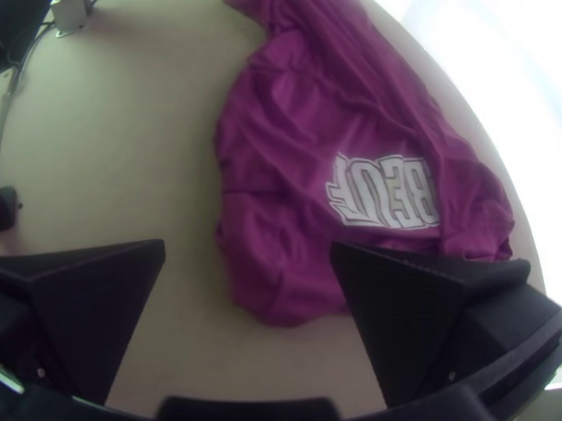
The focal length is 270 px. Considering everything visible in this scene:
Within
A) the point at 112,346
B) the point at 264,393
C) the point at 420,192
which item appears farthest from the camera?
the point at 420,192

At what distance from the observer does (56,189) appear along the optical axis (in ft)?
0.60

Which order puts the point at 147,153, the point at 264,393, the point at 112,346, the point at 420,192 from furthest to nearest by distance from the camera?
the point at 420,192
the point at 147,153
the point at 264,393
the point at 112,346

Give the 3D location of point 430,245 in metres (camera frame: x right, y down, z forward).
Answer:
(0.158, 0.040, 0.251)

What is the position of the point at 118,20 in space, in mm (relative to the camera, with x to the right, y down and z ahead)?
(-247, -291, 279)

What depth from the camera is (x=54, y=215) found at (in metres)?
0.18

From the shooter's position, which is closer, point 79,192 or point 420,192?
point 79,192

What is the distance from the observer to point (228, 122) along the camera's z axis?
23.1 cm

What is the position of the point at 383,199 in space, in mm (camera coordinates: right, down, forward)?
(106, -9, 262)

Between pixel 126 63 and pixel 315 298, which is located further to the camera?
pixel 126 63

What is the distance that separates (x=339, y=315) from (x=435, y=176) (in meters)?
0.20

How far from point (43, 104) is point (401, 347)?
37.8cm

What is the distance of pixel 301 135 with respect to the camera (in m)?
0.24

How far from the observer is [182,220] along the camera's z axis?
21.0 cm

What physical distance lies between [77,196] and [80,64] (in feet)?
0.65

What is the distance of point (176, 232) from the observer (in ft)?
0.67

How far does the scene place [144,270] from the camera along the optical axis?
84mm

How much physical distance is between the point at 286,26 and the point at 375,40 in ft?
0.59

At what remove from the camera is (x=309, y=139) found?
0.25 m

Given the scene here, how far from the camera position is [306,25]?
307mm

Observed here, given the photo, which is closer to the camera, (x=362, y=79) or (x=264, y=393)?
(x=264, y=393)

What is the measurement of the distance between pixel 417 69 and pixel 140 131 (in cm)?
46.6

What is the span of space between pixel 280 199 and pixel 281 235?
0.096 feet
